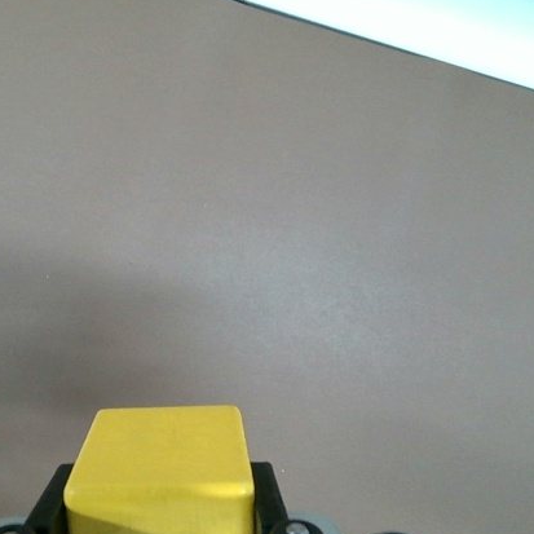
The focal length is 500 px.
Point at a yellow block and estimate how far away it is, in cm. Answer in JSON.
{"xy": [159, 488], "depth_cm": 12.9}
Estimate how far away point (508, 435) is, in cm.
39.6
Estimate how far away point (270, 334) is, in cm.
39.4
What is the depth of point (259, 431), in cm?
39.5
